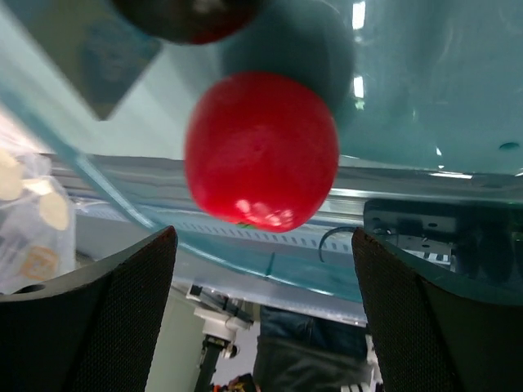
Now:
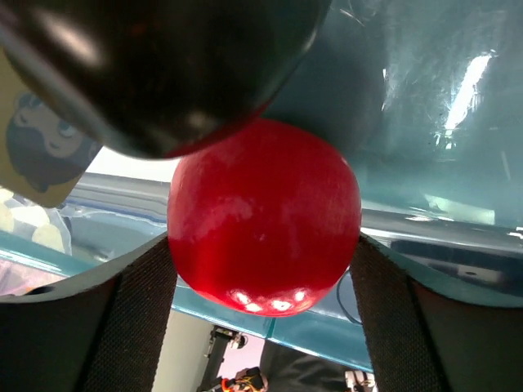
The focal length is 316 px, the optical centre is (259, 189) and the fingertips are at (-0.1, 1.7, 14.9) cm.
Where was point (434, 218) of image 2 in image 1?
[407, 169]
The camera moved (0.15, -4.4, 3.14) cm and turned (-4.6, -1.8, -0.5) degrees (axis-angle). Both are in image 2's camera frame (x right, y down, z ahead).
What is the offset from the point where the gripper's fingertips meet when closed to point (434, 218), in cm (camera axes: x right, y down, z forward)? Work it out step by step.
Match in image 1: (407, 169)
Lens distortion: small
Corrected for the turn = (407, 169) rotated by (4.6, 1.8, 0.5) degrees = (421, 144)
Disparity in y = 144 - 218 = -74 px
Pixels from centre = 144 - 189 = -45 px
Depth = (focal length * move down - pixels from centre * move ahead) / disparity = (316 * (-4.4) - (-45) * 3.14) / (-74) = (-1390.4 - (-141.3)) / (-74) = -1249.1 / (-74) = 16.9 cm
Right of the camera: about 9.6 cm
Down from the camera: about 1.6 cm
From the fingertips = (right, down, depth) - fingertips = (9.6, 1.6, 16.9) - (-0.1, 1.7, 14.9) = (9.7, -0.1, 2.0) cm
Between the fingers? no
